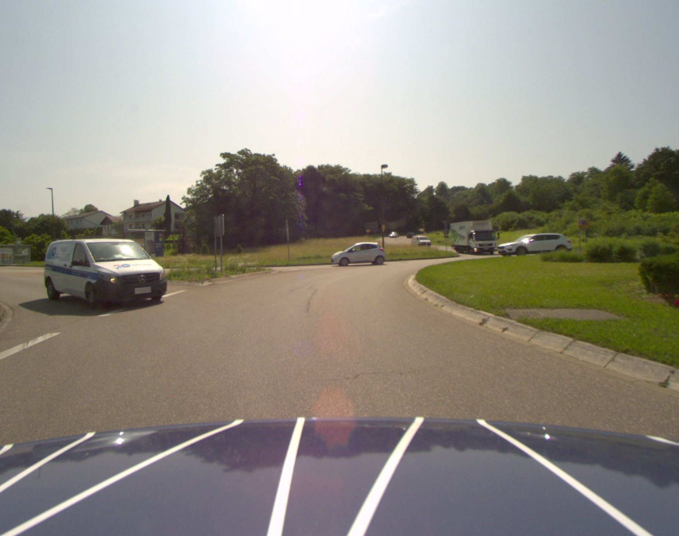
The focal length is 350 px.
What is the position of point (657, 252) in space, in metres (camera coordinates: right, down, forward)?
(11.19, -0.61, 13.85)

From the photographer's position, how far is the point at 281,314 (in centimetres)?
810

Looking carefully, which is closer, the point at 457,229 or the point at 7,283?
the point at 7,283

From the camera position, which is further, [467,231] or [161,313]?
[467,231]

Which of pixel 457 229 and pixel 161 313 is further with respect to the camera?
pixel 457 229

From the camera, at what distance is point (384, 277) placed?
15.0 meters

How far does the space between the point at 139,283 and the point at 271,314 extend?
3.72m

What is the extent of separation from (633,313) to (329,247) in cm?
5014

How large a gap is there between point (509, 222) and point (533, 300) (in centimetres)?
8241

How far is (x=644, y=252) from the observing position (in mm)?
14074

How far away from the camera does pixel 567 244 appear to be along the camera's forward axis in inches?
1023

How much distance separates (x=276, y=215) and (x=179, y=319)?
2447 inches

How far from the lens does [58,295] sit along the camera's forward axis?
377 inches

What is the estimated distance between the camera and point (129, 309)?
29.7 feet

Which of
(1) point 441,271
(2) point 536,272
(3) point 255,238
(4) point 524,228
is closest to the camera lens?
(2) point 536,272

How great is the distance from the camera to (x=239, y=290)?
12197 mm

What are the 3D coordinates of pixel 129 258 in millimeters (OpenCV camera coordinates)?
(-6652, -281, 10335)

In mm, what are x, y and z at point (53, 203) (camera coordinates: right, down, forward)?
(-30351, -6758, 33533)

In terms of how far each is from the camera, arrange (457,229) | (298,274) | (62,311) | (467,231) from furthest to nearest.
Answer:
(457,229), (467,231), (298,274), (62,311)

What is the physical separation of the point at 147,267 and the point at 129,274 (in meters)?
0.75

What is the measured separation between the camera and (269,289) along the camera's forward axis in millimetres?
12280

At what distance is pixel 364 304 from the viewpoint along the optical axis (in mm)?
8934

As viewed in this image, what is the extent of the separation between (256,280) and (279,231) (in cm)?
5432
